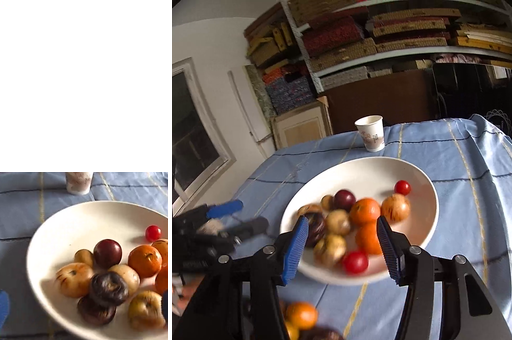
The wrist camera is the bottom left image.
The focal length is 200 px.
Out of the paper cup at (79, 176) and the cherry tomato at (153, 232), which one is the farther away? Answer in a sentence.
Out of the paper cup at (79, 176) and the cherry tomato at (153, 232), the one further from the camera is the paper cup.
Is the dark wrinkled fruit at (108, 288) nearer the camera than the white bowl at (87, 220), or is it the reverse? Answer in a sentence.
From the camera's viewpoint, the closer of the dark wrinkled fruit at (108, 288) and the white bowl at (87, 220) is the dark wrinkled fruit.
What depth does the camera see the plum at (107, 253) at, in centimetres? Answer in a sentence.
The camera's distance to the plum at (107, 253) comes out to 25.0 cm.
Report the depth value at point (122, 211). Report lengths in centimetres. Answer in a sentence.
By my estimate, point (122, 211) is 34.1 cm from the camera.
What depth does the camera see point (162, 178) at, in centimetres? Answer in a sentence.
Relative to the camera, point (162, 178) sits at a depth of 52.1 cm.
